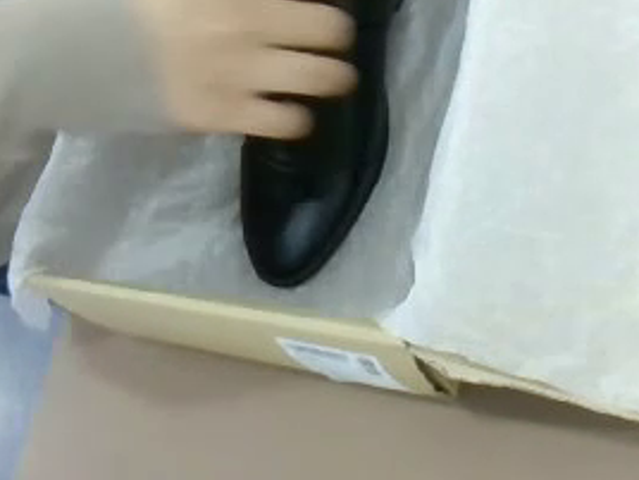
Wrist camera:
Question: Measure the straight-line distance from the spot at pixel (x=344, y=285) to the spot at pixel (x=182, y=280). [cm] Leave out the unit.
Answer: 10.5

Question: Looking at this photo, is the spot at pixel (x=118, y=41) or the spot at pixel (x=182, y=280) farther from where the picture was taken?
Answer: spot at pixel (x=182, y=280)

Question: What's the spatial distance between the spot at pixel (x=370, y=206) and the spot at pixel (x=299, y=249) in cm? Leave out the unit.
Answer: 5.5

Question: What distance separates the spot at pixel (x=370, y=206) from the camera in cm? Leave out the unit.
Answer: 50.9

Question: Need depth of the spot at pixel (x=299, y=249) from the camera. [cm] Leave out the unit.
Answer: 48.3

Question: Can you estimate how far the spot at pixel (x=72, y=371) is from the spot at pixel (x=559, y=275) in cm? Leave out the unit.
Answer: 31.8

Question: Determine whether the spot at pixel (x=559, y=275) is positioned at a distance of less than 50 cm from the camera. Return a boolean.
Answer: True

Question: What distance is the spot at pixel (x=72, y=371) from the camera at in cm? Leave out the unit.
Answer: 53.6

